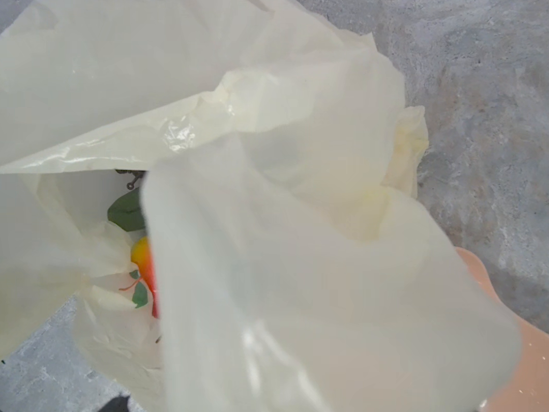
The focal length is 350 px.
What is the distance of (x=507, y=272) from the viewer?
12.39 inches

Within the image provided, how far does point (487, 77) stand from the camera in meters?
0.354

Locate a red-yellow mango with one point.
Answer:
[144,256]

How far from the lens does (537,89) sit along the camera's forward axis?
343 millimetres

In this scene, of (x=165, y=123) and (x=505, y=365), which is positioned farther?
(x=165, y=123)

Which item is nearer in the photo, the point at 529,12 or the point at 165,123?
the point at 165,123

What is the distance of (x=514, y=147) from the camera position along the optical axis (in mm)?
336

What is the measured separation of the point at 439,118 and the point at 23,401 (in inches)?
20.21

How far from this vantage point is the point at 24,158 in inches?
6.22

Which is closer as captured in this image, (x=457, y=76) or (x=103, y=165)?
(x=103, y=165)

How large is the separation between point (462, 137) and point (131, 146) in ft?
1.044

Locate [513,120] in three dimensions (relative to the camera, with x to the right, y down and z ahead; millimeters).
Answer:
(241, -80, 341)

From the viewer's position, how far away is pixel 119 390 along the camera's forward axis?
35.7cm

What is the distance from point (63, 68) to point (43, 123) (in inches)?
1.07

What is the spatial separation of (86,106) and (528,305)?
1.224ft

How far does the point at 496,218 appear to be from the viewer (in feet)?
1.068

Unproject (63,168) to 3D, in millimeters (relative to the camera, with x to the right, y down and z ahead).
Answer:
(-93, -15, 161)

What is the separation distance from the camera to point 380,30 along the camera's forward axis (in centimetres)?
38.4
